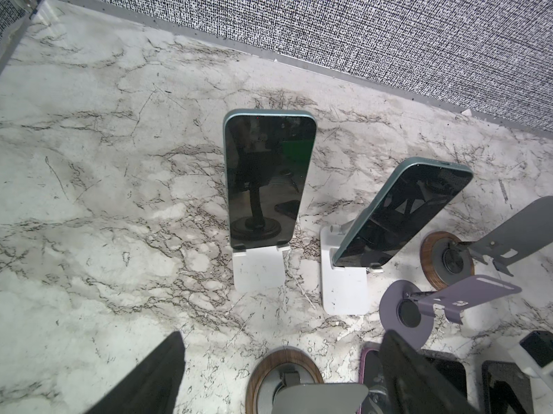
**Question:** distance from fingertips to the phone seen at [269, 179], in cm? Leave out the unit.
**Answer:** 12.8

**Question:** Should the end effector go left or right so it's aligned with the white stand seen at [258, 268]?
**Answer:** left

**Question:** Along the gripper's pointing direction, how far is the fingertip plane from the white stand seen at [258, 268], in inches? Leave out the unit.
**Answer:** 6.7

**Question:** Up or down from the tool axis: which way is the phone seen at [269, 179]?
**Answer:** up

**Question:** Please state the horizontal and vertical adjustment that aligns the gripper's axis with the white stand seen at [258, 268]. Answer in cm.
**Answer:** left: 2.6, down: 10.7

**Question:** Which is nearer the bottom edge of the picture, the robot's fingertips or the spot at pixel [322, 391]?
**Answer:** the spot at pixel [322, 391]

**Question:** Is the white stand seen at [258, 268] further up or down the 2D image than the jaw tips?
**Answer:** up

